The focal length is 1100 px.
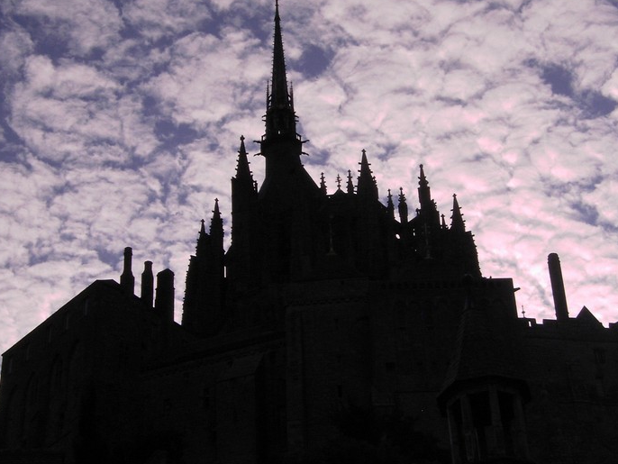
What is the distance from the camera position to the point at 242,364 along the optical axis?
74.7 meters

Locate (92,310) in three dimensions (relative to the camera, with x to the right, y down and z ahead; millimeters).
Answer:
(-15507, 5607, 79875)

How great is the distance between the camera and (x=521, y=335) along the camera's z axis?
236ft

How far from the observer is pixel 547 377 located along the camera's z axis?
7102cm

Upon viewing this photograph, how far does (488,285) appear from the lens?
73849 mm

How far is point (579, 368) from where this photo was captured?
71668mm

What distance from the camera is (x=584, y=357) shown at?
7214cm

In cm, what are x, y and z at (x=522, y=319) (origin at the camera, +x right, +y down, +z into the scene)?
(1436, 587, 7368)

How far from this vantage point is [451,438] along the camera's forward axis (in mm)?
30034

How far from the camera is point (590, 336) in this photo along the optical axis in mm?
73024

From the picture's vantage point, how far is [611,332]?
240 ft
